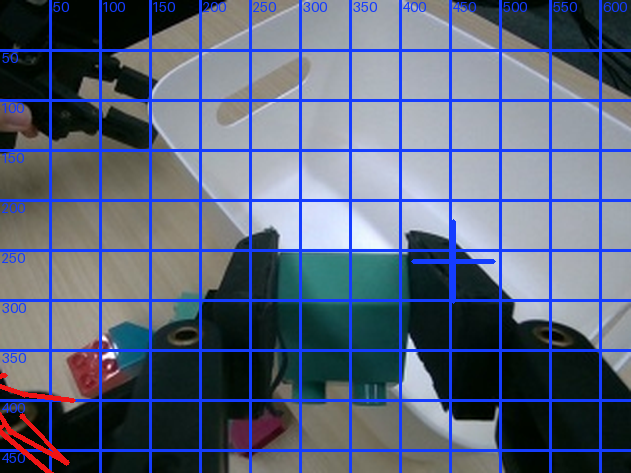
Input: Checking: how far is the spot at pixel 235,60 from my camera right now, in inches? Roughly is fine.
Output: About 11 in.
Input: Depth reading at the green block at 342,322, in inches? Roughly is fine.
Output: About 4 in.
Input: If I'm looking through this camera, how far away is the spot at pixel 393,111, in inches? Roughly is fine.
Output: About 13 in.
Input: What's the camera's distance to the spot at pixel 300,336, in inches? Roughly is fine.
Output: About 4 in.
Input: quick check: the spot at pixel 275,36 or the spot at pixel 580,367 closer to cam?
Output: The spot at pixel 580,367.
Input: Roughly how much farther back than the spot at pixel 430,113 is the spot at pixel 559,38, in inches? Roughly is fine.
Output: About 47 in.
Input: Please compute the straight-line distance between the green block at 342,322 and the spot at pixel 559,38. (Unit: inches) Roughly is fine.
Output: About 71 in.
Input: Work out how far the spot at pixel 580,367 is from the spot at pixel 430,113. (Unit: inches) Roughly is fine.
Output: About 11 in.
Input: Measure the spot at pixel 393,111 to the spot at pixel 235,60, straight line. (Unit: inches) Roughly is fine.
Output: About 5 in.
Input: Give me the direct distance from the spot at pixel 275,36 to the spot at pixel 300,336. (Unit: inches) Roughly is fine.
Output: About 10 in.
